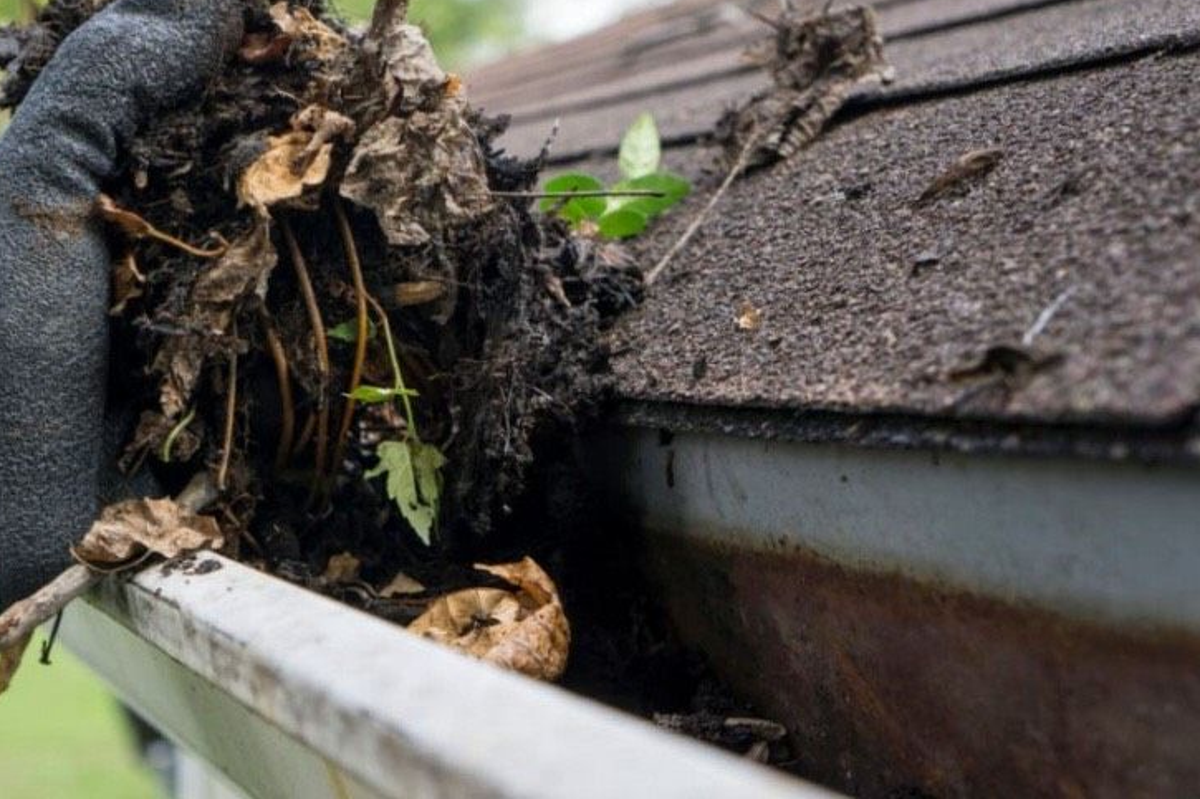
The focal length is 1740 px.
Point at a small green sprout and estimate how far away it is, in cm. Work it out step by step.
Location: (406, 450)
Opposite edges: (378, 308), (429, 545)
Size in the image = sqrt((429 - 378)**2 + (545 - 308)**2) = 242 px
True size ~ 7.5 cm
Distance from the camera = focal length * true size / size in the image = 1740 * 7.5 / 242 = 53.9 cm
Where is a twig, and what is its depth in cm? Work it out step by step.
Location: (360, 336)
Opposite edges: (326, 488), (340, 200)
Size in the image = sqrt((340 - 326)**2 + (488 - 200)**2) = 288 px
True size ~ 8.9 cm
Distance from the camera = focal length * true size / size in the image = 1740 * 8.9 / 288 = 53.8 cm
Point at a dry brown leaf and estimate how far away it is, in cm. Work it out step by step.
Location: (505, 621)
Opposite edges: (426, 611), (571, 631)
Size in the image = sqrt((571 - 426)**2 + (631 - 611)**2) = 146 px
True size ~ 4.3 cm
Distance from the camera = focal length * true size / size in the image = 1740 * 4.3 / 146 = 51.2 cm
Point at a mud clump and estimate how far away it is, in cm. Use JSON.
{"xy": [336, 287], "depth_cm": 54.6}
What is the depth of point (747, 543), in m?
0.48
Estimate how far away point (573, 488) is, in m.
0.54
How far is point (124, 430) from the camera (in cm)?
55.3
